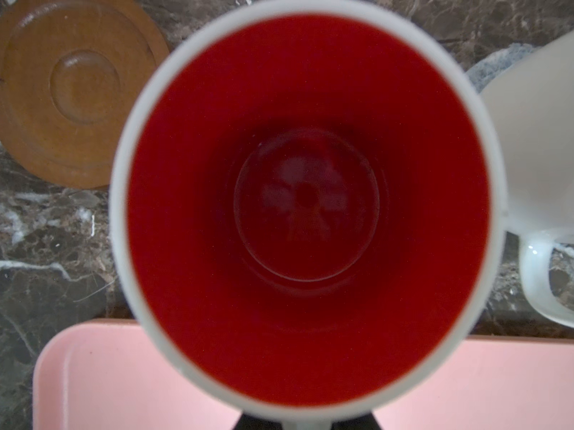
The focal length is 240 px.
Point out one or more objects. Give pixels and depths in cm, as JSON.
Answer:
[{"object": "wooden disc coaster", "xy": [72, 94], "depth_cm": 15.4}]

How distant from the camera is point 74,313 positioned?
16.7cm

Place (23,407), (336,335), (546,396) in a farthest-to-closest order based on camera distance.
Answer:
(23,407) > (546,396) > (336,335)

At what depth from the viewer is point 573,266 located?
5.62 inches

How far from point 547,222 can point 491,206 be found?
95 mm

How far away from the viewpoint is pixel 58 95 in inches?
6.05

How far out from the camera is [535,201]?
3.83 inches

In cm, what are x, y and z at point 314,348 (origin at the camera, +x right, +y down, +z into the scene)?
(0.8, 3.7, 7.0)

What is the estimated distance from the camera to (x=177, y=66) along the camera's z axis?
0.049 m

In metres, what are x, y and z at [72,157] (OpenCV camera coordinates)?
(-0.124, -0.032, 0.153)

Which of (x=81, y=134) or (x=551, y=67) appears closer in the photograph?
(x=551, y=67)

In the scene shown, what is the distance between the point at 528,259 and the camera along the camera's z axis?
124mm

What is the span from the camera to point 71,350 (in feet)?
0.528

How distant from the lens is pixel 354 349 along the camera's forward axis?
0.210 ft

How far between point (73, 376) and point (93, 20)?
0.201 m

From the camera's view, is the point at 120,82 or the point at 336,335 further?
the point at 120,82

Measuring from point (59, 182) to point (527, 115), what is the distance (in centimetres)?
24.1

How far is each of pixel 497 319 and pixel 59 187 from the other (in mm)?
292
